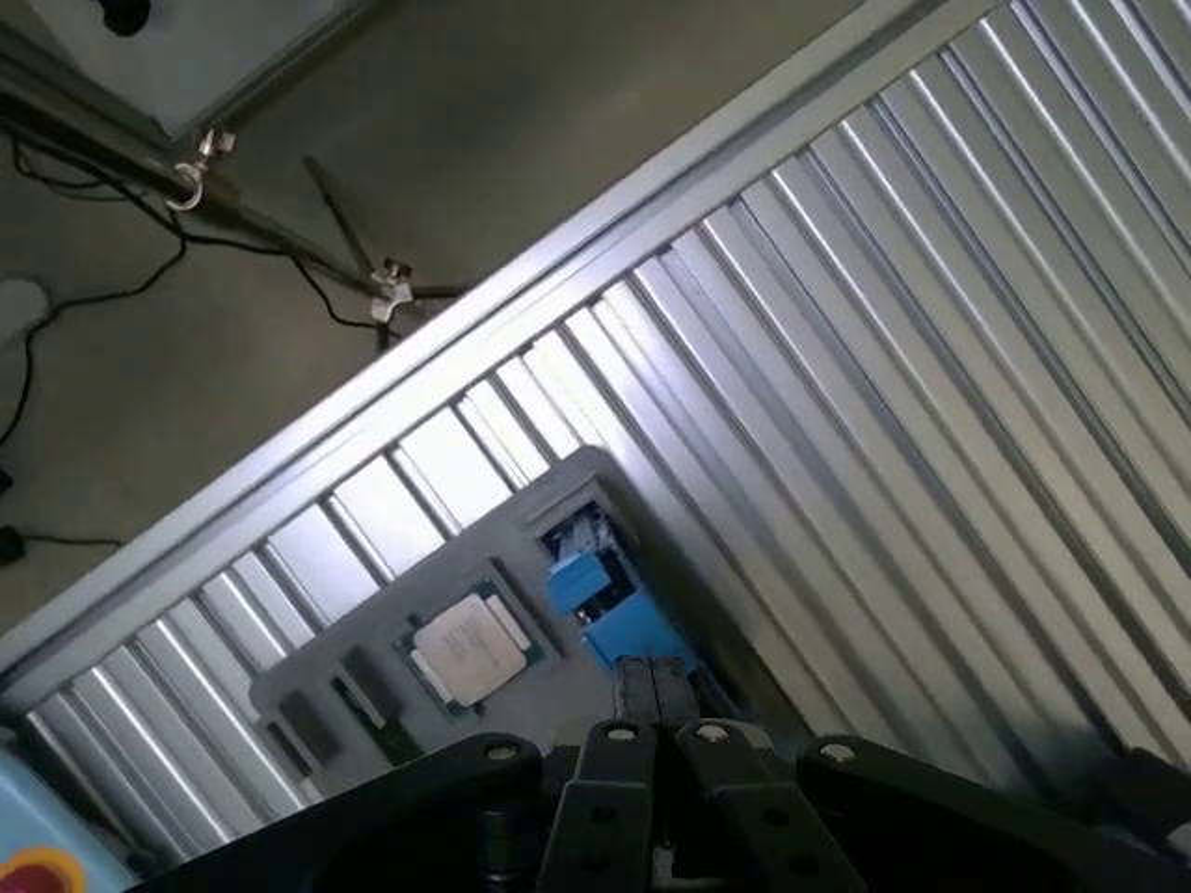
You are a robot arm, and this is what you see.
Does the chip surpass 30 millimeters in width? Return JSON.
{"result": true}

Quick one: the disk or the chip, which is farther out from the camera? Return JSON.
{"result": "chip"}

